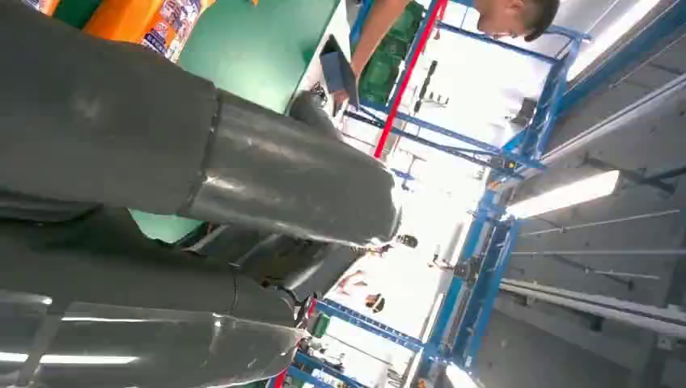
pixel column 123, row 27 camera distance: 32 centimeters.
